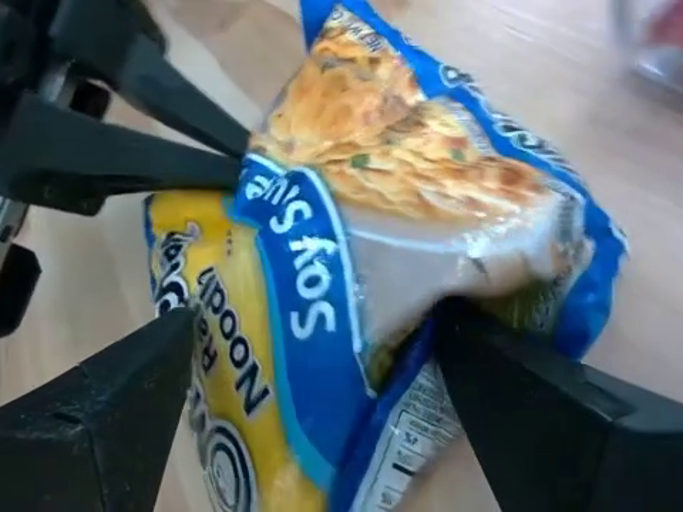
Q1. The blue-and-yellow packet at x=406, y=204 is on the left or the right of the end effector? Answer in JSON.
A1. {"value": "right"}

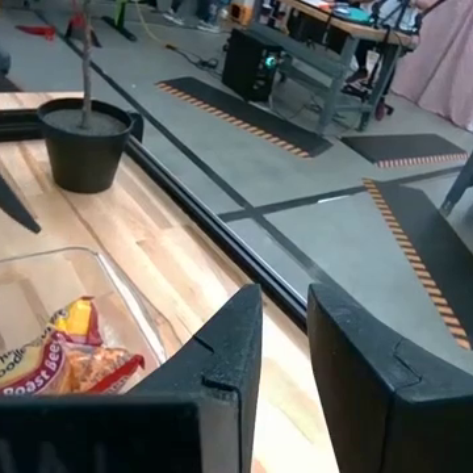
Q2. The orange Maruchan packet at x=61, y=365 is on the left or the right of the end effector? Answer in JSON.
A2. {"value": "left"}

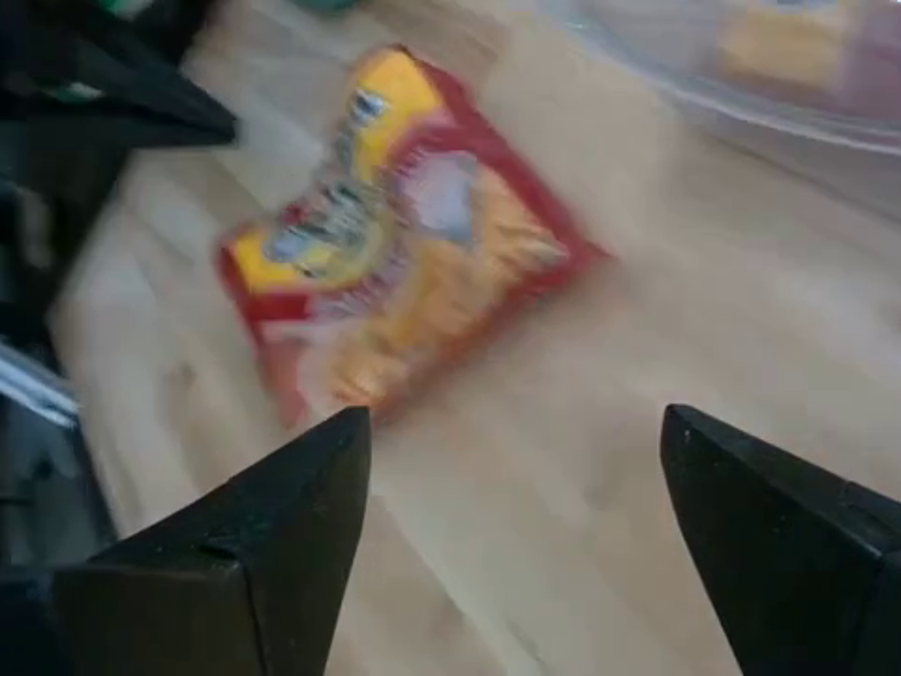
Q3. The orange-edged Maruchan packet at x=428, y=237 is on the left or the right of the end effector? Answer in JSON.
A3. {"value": "left"}

